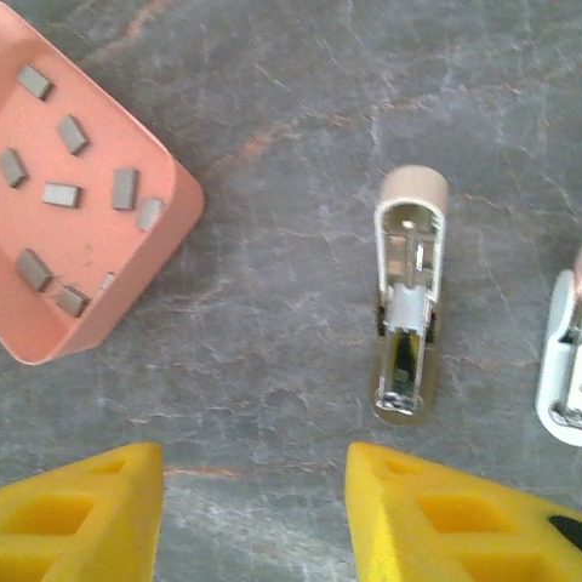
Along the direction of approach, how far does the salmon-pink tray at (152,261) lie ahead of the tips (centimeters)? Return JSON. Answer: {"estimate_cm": 15.2}
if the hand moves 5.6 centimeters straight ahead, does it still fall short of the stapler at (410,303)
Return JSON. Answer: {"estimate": true}
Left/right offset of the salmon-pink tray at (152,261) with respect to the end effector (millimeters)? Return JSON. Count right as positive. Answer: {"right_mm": -51}
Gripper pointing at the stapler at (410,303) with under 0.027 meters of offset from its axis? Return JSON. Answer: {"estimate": false}
